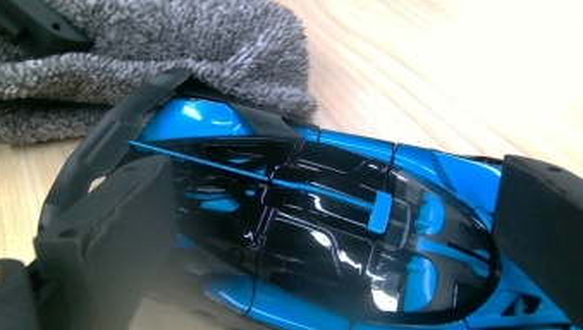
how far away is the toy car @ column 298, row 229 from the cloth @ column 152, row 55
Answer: Estimated: 8.5 cm.
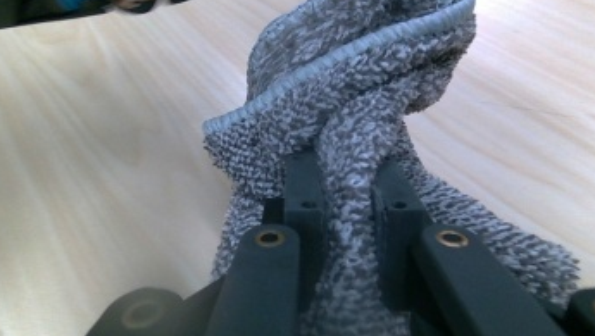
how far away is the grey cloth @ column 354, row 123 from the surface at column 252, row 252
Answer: Estimated: 4.1 cm.
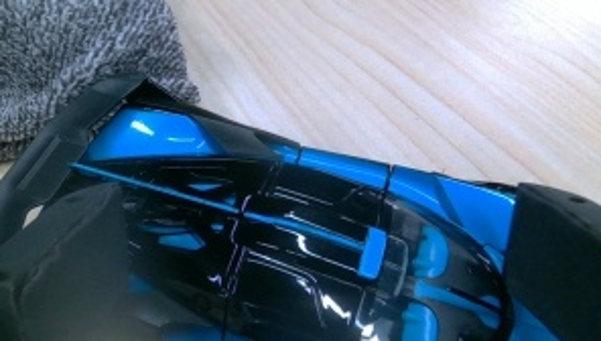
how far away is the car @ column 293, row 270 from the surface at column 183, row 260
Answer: Estimated: 2.4 cm.
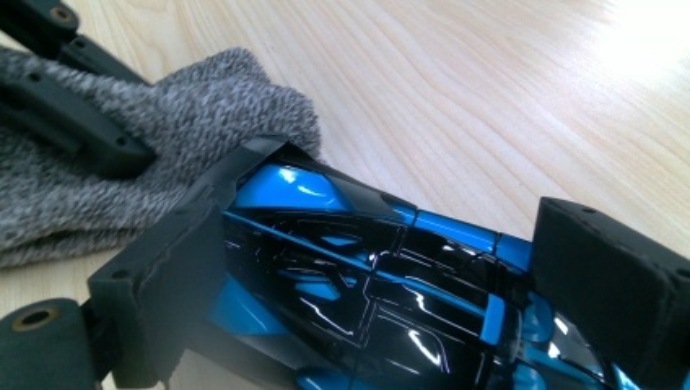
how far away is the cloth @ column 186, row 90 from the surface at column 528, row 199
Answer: Estimated: 12.9 cm.
